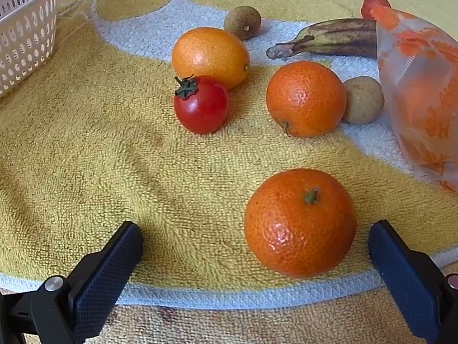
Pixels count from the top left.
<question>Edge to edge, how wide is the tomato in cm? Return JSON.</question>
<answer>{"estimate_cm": 3}</answer>
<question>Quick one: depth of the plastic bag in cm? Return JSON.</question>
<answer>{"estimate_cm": 9}</answer>
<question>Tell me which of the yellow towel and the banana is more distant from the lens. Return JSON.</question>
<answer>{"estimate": "banana"}</answer>
